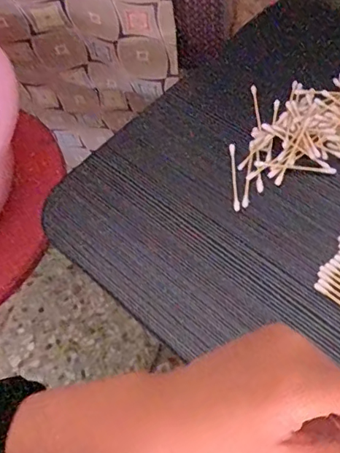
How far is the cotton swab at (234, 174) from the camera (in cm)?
43.0
